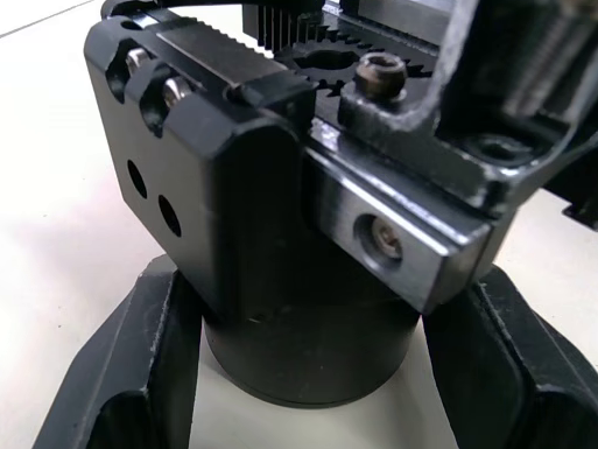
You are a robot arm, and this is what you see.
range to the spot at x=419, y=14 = 6.8 cm
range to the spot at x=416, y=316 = 7.9 cm
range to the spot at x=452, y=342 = 7.4 cm
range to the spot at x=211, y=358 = 9.3 cm
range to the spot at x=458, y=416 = 7.2 cm
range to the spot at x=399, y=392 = 9.1 cm
